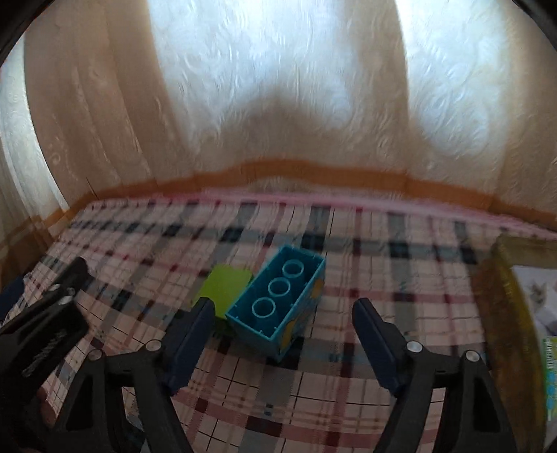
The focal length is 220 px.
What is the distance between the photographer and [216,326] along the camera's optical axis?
13.7 centimetres

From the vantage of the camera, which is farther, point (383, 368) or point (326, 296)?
point (326, 296)

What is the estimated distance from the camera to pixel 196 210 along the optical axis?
278 mm

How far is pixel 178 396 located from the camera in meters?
0.105

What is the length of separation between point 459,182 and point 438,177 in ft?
0.107

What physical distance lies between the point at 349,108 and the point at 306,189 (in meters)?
0.121

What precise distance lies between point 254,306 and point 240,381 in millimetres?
56

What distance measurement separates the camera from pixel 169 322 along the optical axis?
0.153 m

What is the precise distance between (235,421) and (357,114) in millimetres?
276

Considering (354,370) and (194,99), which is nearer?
(354,370)

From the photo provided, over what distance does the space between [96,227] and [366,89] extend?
1.458ft

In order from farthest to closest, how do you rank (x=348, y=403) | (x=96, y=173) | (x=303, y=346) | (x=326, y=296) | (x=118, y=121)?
(x=96, y=173) > (x=118, y=121) > (x=326, y=296) > (x=303, y=346) > (x=348, y=403)

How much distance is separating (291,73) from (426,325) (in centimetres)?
27.4

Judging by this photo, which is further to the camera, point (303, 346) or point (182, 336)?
point (303, 346)

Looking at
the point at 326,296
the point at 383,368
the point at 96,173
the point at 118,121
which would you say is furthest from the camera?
the point at 96,173

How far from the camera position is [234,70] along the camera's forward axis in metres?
0.211

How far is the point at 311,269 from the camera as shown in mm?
140

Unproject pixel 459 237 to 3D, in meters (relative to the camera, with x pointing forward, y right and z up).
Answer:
(0.185, 0.199, -0.008)

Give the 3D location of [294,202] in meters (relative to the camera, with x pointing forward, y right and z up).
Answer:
(0.260, 0.018, 0.028)

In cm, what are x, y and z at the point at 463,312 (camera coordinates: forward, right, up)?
(12.4, 15.1, -6.7)

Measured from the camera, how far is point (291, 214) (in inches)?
9.66

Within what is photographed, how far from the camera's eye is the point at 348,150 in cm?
23.3

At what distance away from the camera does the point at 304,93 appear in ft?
0.699
